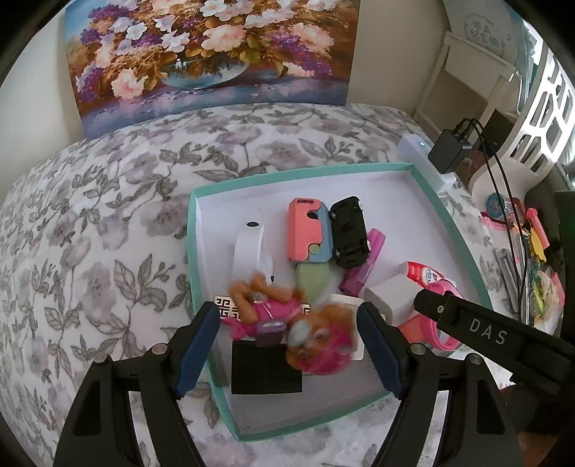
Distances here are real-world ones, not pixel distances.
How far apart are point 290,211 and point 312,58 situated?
1.069 feet

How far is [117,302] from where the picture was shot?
17.3 cm

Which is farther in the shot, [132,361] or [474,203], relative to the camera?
[474,203]

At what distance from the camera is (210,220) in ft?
0.727

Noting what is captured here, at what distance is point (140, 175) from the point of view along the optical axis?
9.96 inches

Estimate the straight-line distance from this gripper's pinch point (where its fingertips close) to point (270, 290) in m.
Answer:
0.019

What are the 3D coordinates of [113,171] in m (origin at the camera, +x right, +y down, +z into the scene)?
(-0.277, -0.120, 0.257)

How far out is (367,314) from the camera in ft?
0.324

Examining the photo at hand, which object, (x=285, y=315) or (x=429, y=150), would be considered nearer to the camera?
(x=285, y=315)

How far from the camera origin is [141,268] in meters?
0.193

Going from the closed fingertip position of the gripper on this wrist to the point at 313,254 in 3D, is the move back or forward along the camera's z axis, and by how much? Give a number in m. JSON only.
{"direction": "forward", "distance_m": 0.062}

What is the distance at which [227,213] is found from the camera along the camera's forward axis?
0.227 meters

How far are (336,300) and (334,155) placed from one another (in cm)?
21.8

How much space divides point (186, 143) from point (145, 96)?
18.3 cm

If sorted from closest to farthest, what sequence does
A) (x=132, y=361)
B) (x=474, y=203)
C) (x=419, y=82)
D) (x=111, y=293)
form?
1. (x=132, y=361)
2. (x=111, y=293)
3. (x=474, y=203)
4. (x=419, y=82)

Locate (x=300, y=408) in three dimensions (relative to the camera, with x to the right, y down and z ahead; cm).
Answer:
(1.2, 13.3, 14.6)

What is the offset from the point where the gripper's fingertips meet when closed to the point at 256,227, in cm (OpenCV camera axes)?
(-2.3, -5.0, 4.3)

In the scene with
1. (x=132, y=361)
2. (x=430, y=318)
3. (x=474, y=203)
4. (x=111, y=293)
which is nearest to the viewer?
(x=132, y=361)

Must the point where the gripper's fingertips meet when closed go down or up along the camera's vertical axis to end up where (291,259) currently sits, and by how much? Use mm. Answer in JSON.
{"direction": "up", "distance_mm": 24}

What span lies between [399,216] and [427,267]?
80 mm

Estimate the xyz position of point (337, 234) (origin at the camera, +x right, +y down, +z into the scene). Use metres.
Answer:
(0.048, -0.012, 0.207)

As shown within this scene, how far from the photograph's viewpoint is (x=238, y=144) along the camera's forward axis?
0.949ft

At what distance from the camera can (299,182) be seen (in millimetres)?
241

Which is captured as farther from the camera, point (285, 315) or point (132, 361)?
point (285, 315)

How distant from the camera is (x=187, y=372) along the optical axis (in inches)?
2.64

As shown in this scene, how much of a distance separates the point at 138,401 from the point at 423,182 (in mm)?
416

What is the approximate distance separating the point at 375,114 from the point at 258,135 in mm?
273
